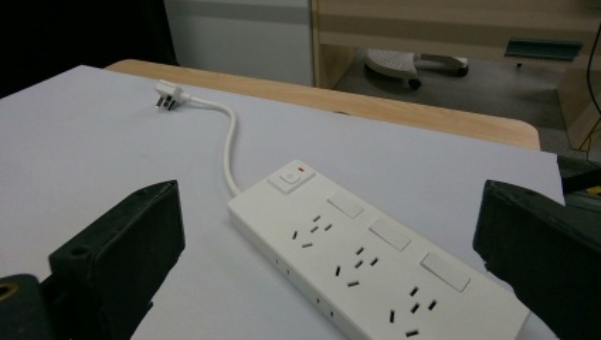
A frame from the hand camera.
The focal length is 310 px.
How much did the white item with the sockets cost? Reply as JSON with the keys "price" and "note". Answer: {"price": null, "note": "The photo doesn't show what it cost, so I can't tell."}
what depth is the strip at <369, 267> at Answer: roughly 212 mm
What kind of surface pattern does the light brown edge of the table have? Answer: It has a pale wood-grain look.
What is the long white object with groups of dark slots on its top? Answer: It is a power strip.
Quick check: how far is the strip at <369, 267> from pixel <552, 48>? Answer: roughly 1387 mm
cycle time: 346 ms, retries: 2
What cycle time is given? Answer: 346 ms
